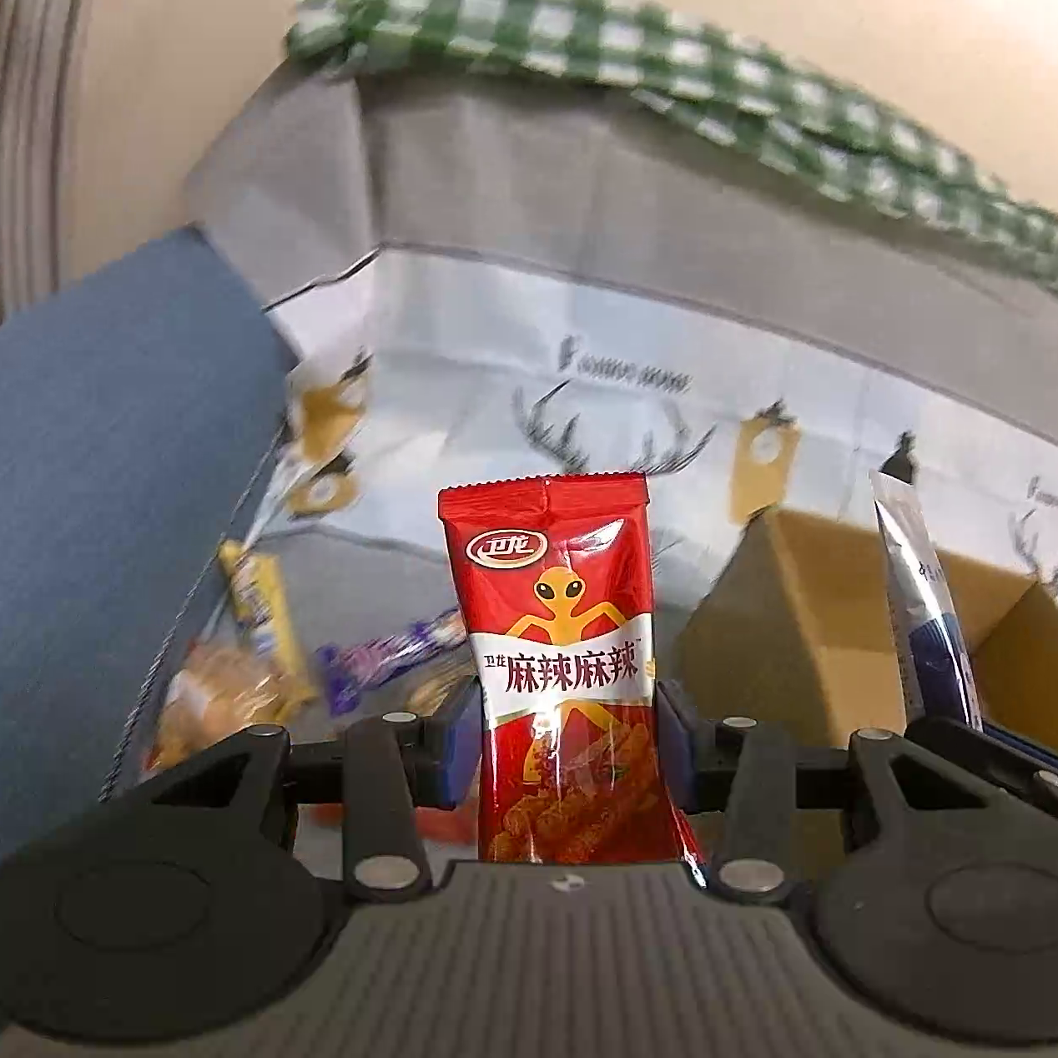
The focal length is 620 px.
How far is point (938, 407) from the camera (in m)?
0.590
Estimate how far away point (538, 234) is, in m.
0.477
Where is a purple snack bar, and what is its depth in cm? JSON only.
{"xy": [370, 664], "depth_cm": 32.6}
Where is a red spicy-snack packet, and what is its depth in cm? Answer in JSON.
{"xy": [550, 559], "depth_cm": 16.4}
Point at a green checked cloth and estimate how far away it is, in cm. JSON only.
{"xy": [758, 103], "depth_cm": 42.8}
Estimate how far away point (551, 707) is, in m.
0.147
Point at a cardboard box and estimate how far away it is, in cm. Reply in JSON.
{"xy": [787, 638], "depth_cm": 28.7}
